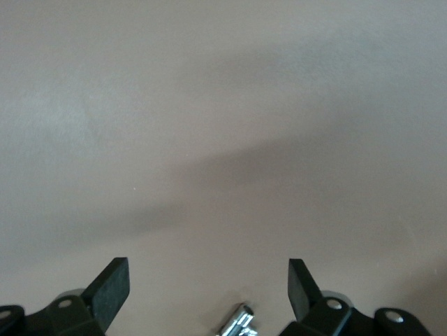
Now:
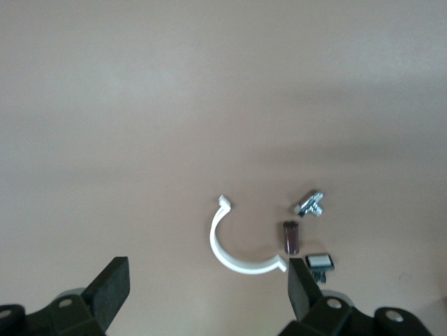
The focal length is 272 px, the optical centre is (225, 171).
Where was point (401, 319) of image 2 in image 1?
on the gripper
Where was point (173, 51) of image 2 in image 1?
out of view
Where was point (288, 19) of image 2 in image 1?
[122, 53]
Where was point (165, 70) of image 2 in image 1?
out of view
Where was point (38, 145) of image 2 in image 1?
out of view
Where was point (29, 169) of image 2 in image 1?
out of view
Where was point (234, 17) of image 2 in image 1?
[19, 62]
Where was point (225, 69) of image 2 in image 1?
[34, 155]
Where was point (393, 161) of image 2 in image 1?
[347, 239]
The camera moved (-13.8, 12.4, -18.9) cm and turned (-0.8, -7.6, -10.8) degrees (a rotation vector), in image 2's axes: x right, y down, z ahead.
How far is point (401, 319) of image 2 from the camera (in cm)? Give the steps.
In image 1: it moves with the camera, so can't triangulate
Depth ≈ 9.3 cm
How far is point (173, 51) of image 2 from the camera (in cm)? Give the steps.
In image 1: out of view, so can't triangulate
Depth ≈ 45.7 cm
